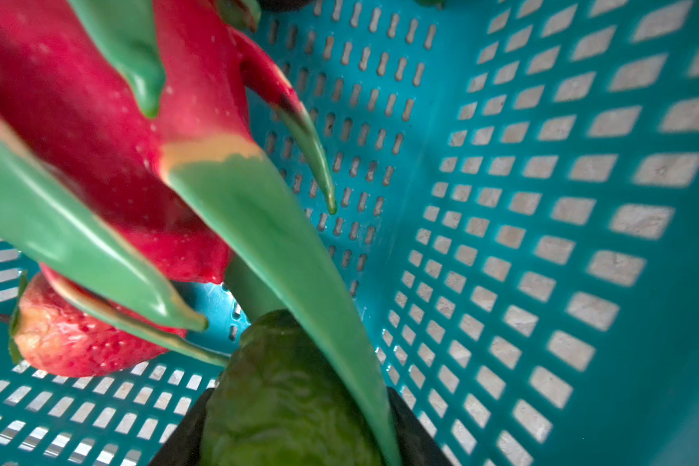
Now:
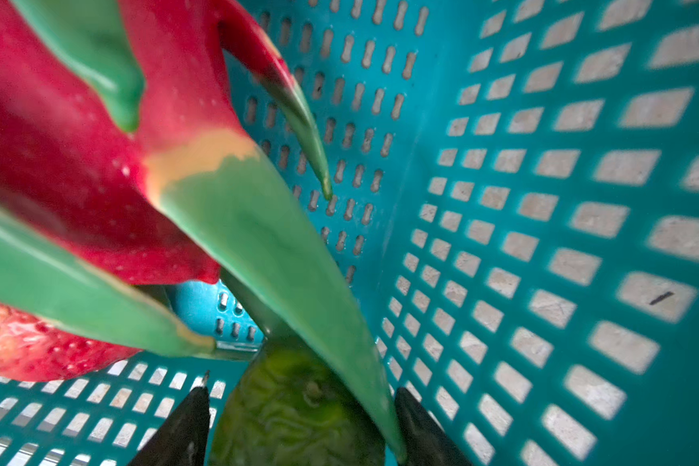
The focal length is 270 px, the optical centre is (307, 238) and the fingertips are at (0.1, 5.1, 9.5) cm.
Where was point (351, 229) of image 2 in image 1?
[355, 248]
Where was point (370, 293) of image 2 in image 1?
[372, 304]
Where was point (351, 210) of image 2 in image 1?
[355, 231]
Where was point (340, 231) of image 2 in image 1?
[346, 249]
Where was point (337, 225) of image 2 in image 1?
[343, 244]
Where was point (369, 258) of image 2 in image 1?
[371, 272]
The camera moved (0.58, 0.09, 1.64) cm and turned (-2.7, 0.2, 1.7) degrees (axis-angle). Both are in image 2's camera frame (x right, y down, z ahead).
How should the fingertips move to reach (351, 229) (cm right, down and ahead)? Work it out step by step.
Match in image 1: (355, 248)
Lens distortion: small
Corrected for the turn = (355, 248) rotated by (2.7, -0.2, -1.7) degrees = (354, 234)
Parallax in y = 234 - 229 = 5 px, too small to triangulate
Depth ≈ 15.3 cm
Right of the camera = (x - centre x) · depth / focal length = (351 - 307) · 15.3 / 270 = 2.5 cm
Down from the camera = (y - centre y) · depth / focal length = (229 - 238) · 15.3 / 270 = -0.5 cm
From the fingertips = (right, down, depth) - fingertips = (2.5, -0.5, 15.3) - (0.1, 5.1, 9.5) = (2.4, -5.6, 5.8) cm
Between the fingers? no
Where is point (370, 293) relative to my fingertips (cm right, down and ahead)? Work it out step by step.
Match in image 1: (372, 304)
Lens distortion: small
Corrected for the turn = (372, 304) rotated by (2.7, -0.2, -1.7) degrees = (372, 289)
Parallax in y = 289 - 293 = -4 px, too small to triangulate
Depth ≈ 16.4 cm
Right of the camera ≈ 3.8 cm
Down from the camera ≈ 3.1 cm
From the fingertips = (right, down, depth) - fingertips = (3.8, 3.1, 16.4) - (0.1, 5.1, 9.5) = (3.7, -2.0, 6.9) cm
Between the fingers? no
